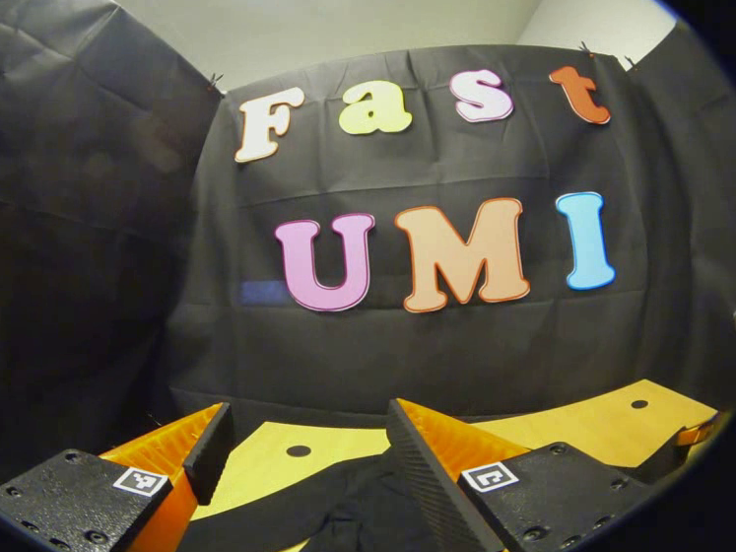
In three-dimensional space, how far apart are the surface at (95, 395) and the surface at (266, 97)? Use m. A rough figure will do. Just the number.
1.23

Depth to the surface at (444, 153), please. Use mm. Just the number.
774

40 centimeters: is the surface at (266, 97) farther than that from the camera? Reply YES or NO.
YES

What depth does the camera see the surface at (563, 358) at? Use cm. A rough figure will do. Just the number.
71

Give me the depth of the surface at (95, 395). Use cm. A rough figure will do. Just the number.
48

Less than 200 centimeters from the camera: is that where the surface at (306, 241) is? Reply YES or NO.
YES

